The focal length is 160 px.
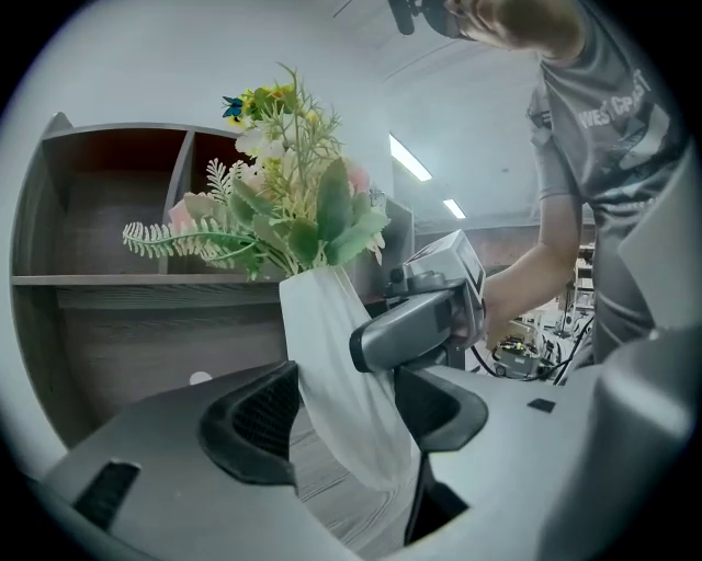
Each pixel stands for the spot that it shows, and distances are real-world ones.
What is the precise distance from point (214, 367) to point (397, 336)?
0.38m

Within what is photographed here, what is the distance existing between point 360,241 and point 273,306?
0.31 m

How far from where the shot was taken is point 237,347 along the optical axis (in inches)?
11.39

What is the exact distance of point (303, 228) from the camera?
0.09 m

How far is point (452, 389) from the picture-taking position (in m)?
0.05

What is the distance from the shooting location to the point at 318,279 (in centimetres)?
9.1

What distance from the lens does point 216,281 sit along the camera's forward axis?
0.17 meters

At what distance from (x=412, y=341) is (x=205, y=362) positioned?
381 millimetres

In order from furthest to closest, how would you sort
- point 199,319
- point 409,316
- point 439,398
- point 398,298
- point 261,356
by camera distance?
1. point 261,356
2. point 199,319
3. point 398,298
4. point 409,316
5. point 439,398

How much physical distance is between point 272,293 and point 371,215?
295 millimetres

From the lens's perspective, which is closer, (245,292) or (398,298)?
(398,298)

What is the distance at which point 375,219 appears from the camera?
0.293 ft

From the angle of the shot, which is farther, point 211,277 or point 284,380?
point 211,277

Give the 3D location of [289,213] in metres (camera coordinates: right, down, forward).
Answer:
(-0.035, -0.038, 0.088)

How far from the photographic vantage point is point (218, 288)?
0.25 m

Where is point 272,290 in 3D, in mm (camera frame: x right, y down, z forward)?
(-160, 23, 319)

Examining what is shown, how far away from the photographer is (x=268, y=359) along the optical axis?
335mm
